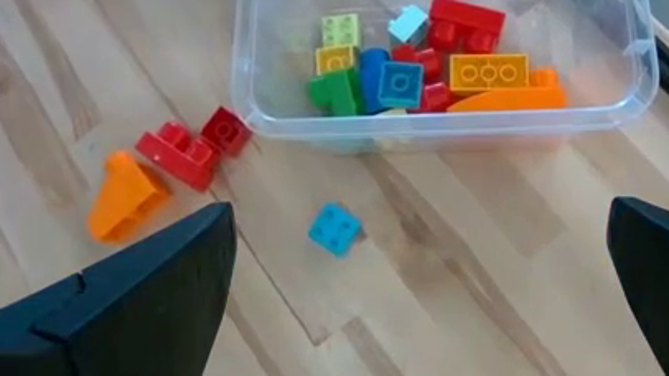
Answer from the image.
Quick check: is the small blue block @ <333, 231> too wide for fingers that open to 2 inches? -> no
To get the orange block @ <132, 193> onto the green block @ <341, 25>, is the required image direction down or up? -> up
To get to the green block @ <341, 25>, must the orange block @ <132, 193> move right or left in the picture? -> right
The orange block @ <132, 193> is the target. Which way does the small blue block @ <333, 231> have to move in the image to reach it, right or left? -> left
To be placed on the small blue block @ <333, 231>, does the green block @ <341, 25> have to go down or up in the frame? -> down
